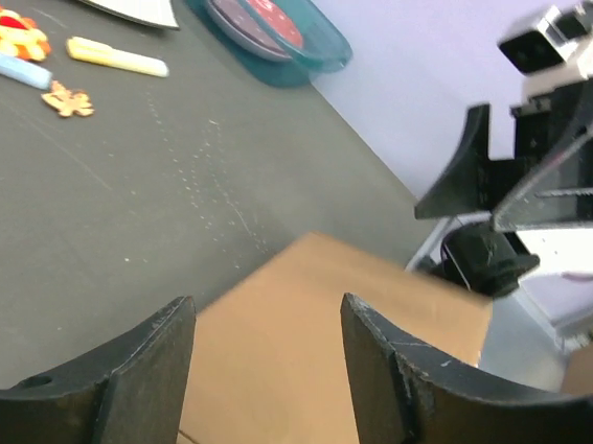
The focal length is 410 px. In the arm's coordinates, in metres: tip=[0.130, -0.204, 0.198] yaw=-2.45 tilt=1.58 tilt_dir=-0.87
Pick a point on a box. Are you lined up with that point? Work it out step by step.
Box: at (269, 427)
Spot straight below the gripper: (121, 436)
Offset right in the image ≈ 0.053 m
Offset up in the image ≈ -0.013 m (measured in the arm's xy plane; from this camera angle, the point appears above the landing spot)
Image right, in the arm's axes = (cos(yaw), sin(yaw)) = (cos(-2.45), sin(-2.45)) = (-0.770, -0.638)
Image up, in the arm's axes = (-sin(yaw), cos(yaw)) = (0.638, -0.770)
Move = offset right * image right + offset up * image up = 0.053 * (-0.770, -0.638) + (-0.013) * (0.638, -0.770) = (-0.049, -0.024) m
New position = tip + move = (0.130, -0.204) + (-0.049, -0.024) = (0.081, -0.228) m
Distance to move = sqrt((-0.049)^2 + (-0.024)^2) = 0.055 m
Lined up (within 0.02 m)? 0.055 >= 0.02, so no
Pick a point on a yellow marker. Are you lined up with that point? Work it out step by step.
Yellow marker: at (83, 49)
Spot straight below the gripper: (121, 436)
Offset right in the image ≈ -0.142 m
Offset up in the image ≈ 0.379 m
Image right, in the arm's axes = (cos(yaw), sin(yaw)) = (cos(-2.45), sin(-2.45)) = (-0.770, -0.638)
Image up, in the arm's axes = (-sin(yaw), cos(yaw)) = (0.638, -0.770)
Move = offset right * image right + offset up * image up = -0.142 * (-0.770, -0.638) + 0.379 * (0.638, -0.770) = (0.351, -0.201) m
New position = tip + move = (0.130, -0.204) + (0.351, -0.201) = (0.481, -0.405) m
Distance to move = sqrt(0.351^2 + (-0.201)^2) = 0.404 m
Lined up (within 0.02 m)? 0.404 >= 0.02, so no
